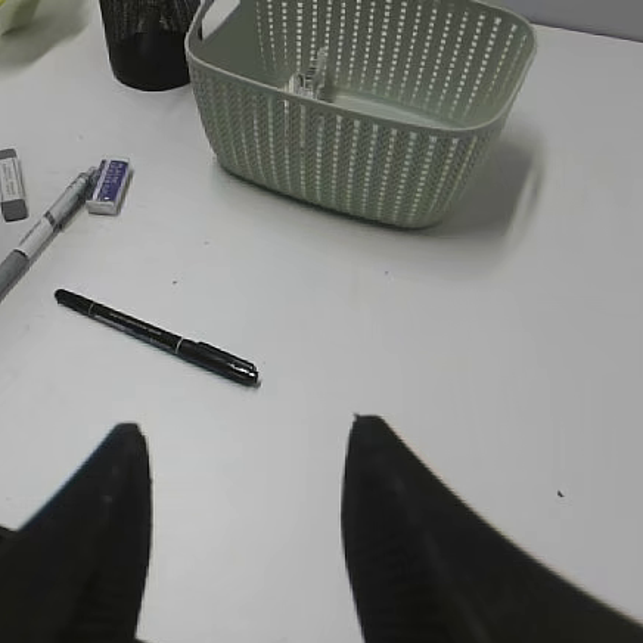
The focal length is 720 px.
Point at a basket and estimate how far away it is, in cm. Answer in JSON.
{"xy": [425, 74], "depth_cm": 52.1}
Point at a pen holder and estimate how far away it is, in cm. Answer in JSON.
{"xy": [146, 30], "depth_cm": 54.0}
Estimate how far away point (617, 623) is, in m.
0.068
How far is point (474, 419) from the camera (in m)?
0.378
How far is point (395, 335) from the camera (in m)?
0.414
